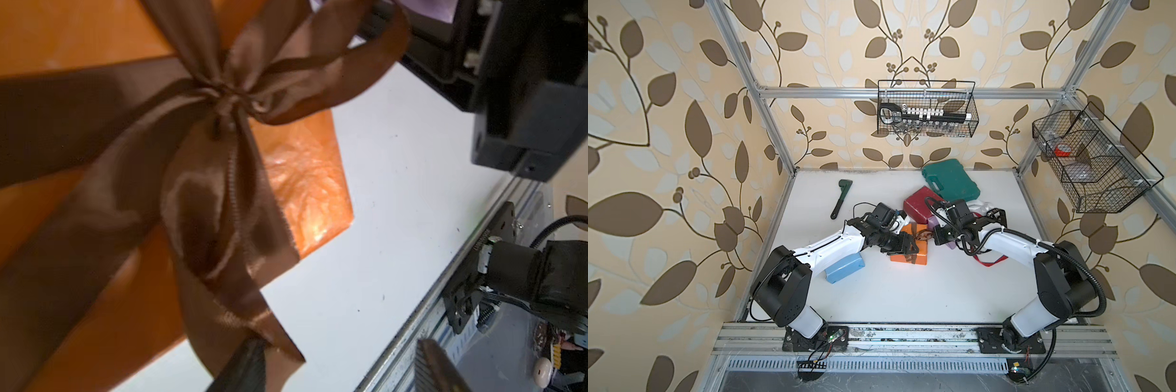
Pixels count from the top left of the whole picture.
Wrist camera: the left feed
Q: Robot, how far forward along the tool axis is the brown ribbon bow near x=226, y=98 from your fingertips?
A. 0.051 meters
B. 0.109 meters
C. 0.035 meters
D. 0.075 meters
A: C
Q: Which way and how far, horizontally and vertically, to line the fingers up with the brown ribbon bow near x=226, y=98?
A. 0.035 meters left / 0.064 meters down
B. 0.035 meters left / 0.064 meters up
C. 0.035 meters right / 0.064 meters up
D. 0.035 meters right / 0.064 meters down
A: B
